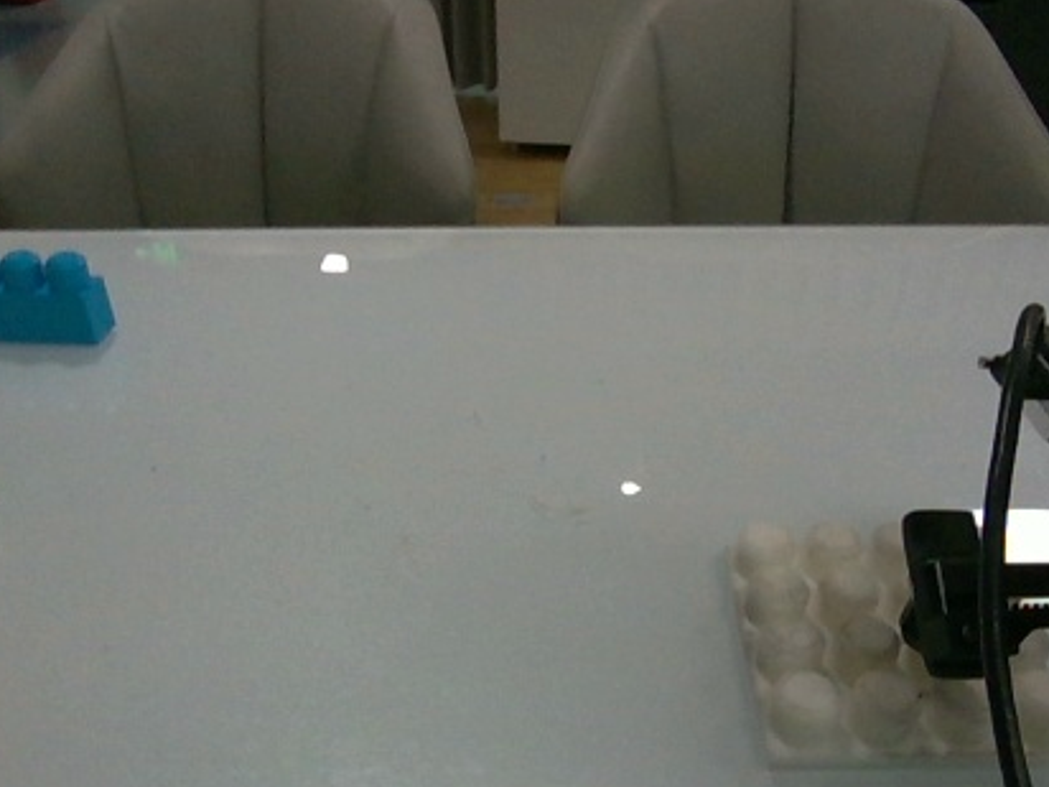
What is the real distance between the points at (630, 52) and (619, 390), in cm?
51.4
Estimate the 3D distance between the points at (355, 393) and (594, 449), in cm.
16.5
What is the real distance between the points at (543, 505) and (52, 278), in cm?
37.6
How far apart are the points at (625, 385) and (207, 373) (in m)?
0.320
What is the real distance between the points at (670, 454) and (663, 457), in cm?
0.5
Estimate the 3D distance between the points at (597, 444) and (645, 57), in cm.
56.2
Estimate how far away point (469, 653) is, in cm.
41.2
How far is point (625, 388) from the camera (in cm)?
61.7
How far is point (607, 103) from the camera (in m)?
0.968
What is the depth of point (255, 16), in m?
1.019
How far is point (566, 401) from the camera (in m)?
0.602
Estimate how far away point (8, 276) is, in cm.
66.1
